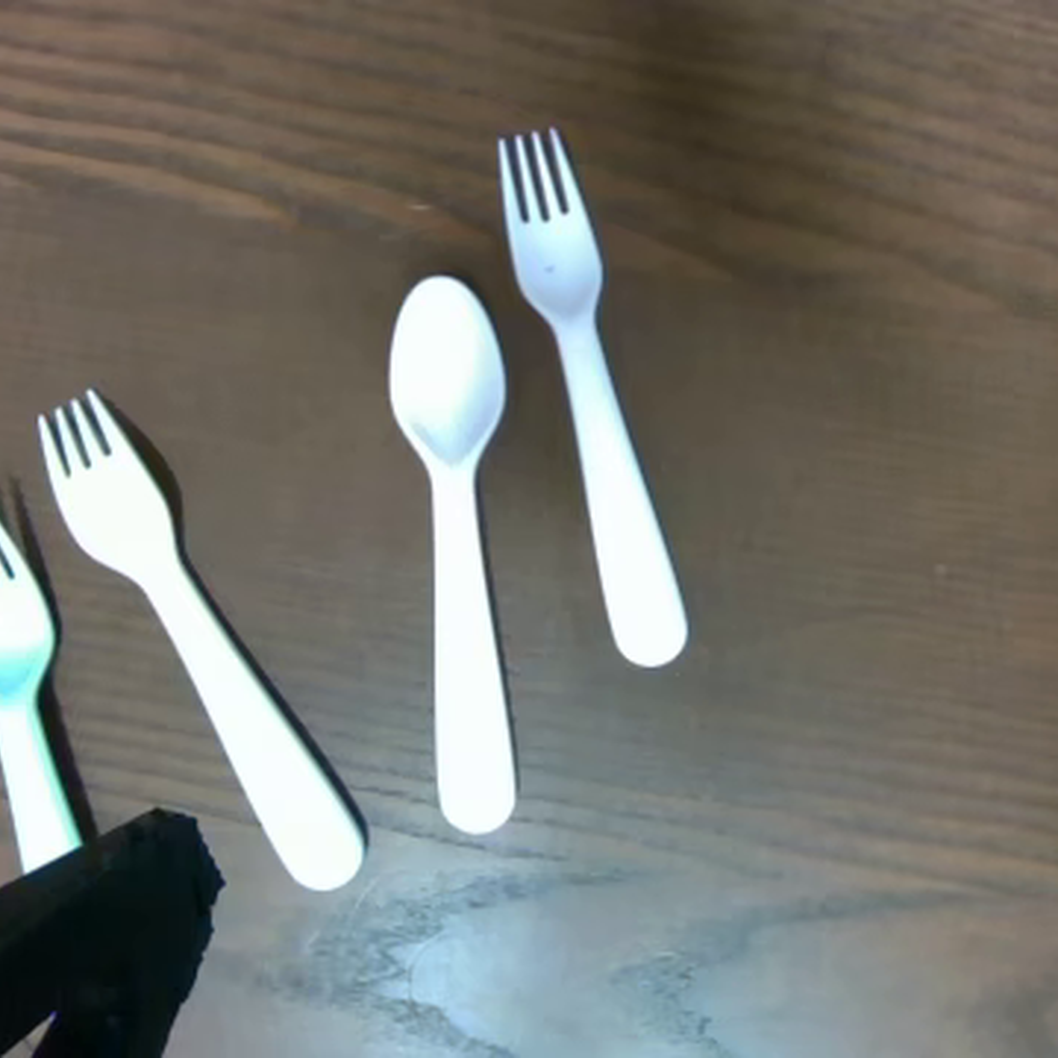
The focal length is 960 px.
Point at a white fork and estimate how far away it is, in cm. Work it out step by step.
Location: (551, 230)
Edge pixels: (523, 137), (664, 662)
Apparent span = √((664 − 523)² + (662 − 137)²) = 544 px
True span ≈ 16.5 cm
Depth = focal length × true span ÷ apparent span = 960 × 16.5 ÷ 544 = 29.1 cm
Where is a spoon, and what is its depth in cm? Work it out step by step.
Location: (445, 351)
Edge pixels: (445, 277), (460, 826)
Apparent span = √((460 − 445)² + (826 − 277)²) = 549 px
True span ≈ 16.0 cm
Depth = focal length × true span ÷ apparent span = 960 × 16.0 ÷ 549 = 28.0 cm
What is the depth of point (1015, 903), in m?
0.293
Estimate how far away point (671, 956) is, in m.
0.284
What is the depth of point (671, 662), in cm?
28.8
